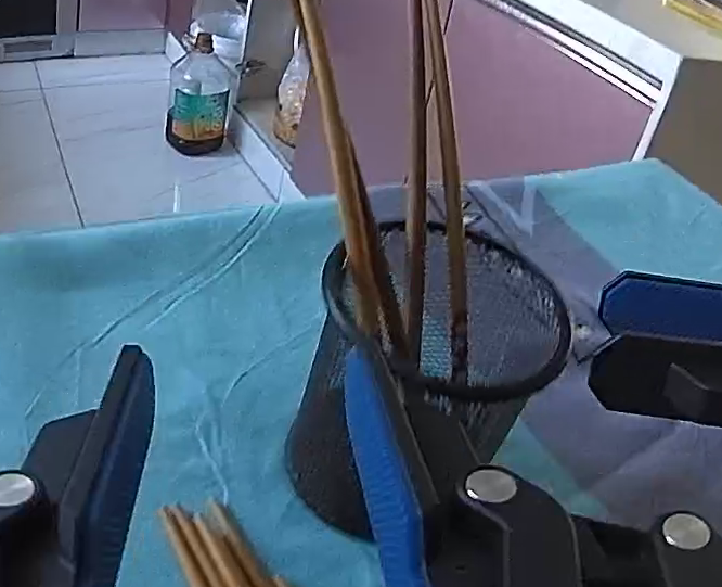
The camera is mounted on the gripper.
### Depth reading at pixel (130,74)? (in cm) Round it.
210 cm.

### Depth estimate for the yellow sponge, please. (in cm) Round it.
I don't see a yellow sponge.

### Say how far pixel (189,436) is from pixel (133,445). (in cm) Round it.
16 cm.

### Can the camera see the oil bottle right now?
Yes.

